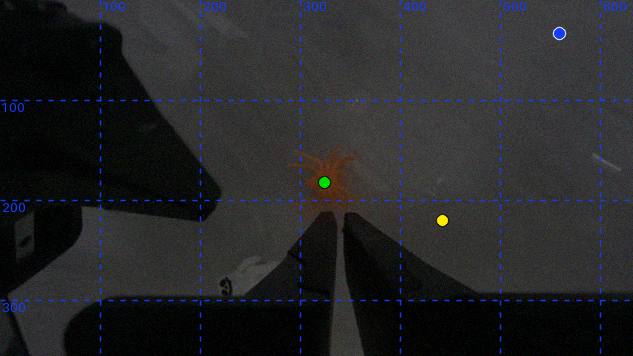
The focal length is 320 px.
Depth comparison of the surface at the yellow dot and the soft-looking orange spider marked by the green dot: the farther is the soft-looking orange spider marked by the green dot.
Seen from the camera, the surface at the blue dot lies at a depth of 10.1 centimetres.
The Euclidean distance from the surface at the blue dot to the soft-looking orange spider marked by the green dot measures 9.7 centimetres.
